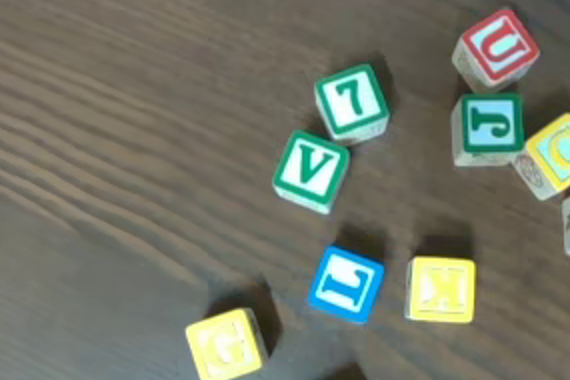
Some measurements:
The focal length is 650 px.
Measured across, the pale-yellow-topped cube at (441, 275) comes to 3.2 centimetres.
The range from the camera to the pale-yellow-topped cube at (441, 275) is 31.2 centimetres.
